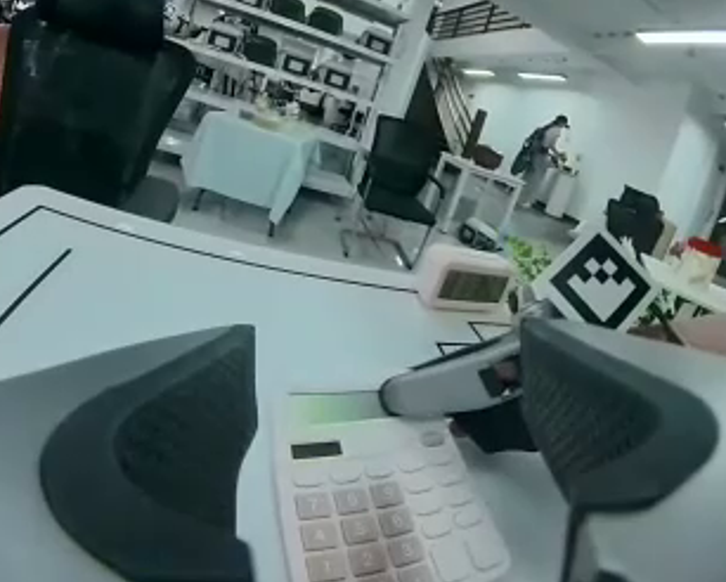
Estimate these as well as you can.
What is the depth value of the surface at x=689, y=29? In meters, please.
1.621 m
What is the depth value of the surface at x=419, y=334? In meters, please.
0.427 m
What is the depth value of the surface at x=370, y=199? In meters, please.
2.146 m
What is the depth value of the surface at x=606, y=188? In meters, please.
4.171 m
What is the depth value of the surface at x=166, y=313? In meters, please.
0.327 m
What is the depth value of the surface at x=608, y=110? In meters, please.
3.833 m
